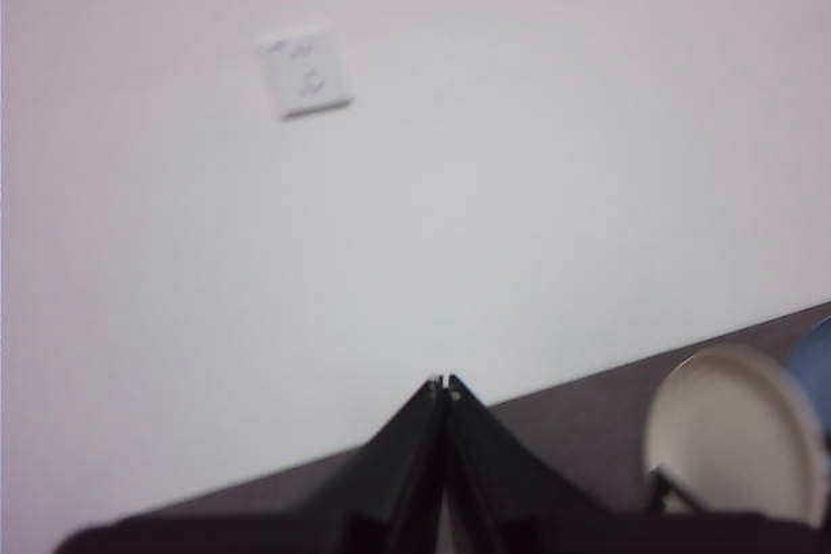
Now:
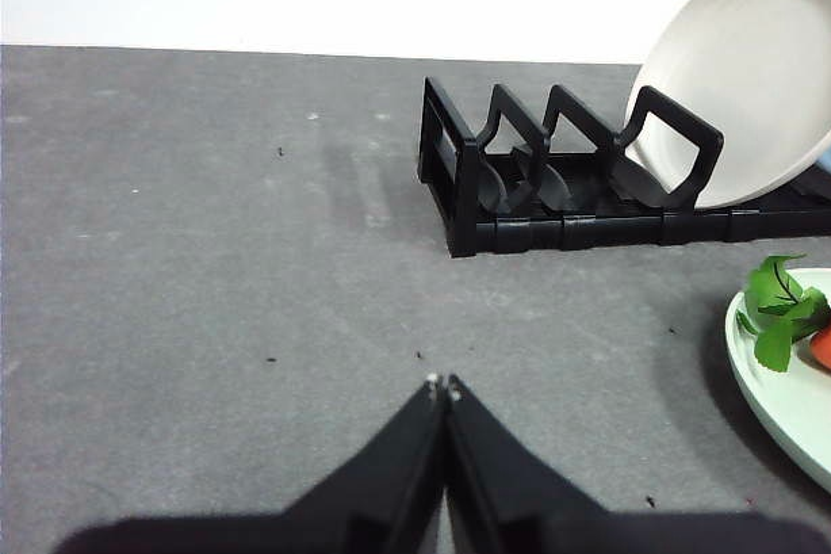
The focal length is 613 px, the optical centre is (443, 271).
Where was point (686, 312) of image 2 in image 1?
out of view
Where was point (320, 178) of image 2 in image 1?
out of view
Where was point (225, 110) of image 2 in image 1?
hidden
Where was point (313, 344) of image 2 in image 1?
out of view
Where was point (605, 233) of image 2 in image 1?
out of view
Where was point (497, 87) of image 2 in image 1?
hidden
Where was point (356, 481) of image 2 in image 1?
on the gripper
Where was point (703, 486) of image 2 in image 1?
out of view
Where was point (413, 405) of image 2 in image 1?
on the gripper
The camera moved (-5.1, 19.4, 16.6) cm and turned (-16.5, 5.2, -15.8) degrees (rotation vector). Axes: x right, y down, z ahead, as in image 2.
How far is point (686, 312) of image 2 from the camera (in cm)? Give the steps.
In image 1: out of view, so can't triangulate
Estimated depth: about 36.6 cm
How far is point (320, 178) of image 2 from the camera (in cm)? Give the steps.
In image 1: out of view, so can't triangulate
Estimated depth: about 46.1 cm
